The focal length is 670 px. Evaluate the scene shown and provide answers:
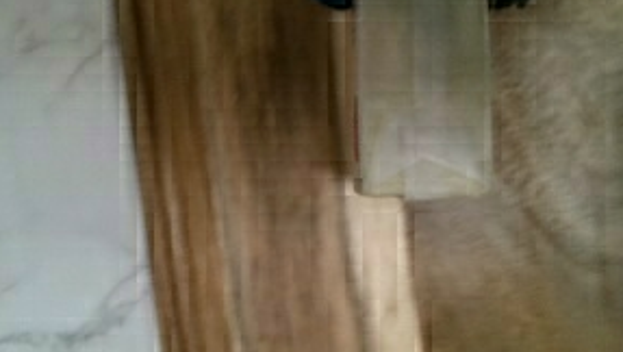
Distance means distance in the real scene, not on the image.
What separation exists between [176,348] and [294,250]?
0.06m

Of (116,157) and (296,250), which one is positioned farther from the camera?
(116,157)

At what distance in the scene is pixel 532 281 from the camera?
0.22m

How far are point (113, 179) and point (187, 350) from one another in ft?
0.23

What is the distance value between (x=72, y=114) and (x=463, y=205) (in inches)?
5.86

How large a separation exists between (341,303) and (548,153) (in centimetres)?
8.3

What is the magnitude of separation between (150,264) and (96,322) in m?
0.04

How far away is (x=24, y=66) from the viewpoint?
25.6 centimetres

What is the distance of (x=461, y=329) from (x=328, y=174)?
0.07m

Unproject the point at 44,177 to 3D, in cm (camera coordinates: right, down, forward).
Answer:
(-10.4, 0.0, 25.7)

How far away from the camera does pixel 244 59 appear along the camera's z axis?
23.0 cm

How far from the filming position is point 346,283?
22.8 centimetres

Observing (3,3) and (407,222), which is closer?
(407,222)

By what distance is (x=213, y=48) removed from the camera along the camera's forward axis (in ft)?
0.76

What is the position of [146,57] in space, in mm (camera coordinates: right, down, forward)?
(-60, -43, 239)

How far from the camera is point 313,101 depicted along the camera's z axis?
22.7 centimetres

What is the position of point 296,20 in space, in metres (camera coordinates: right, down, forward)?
(-0.005, -0.052, 0.226)

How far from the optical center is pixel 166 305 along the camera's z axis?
24.4cm

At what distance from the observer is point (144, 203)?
247 millimetres

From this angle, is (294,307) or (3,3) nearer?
(294,307)

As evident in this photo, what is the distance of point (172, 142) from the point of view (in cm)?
23.9
